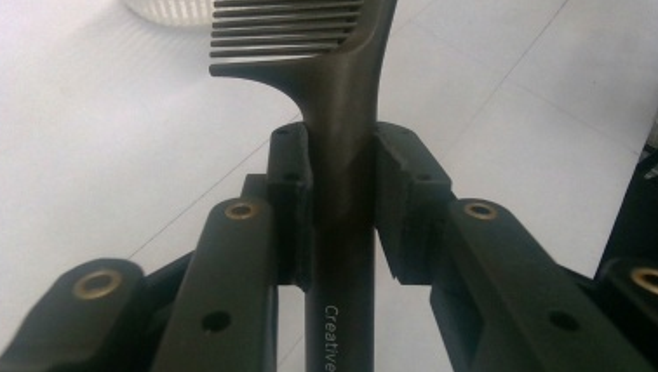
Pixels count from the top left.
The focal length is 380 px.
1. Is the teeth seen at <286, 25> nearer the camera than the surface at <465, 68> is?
yep
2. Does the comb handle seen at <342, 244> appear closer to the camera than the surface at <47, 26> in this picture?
yep
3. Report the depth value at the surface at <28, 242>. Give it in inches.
7.3 in
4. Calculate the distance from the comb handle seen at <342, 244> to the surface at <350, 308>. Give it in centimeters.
1.7 cm
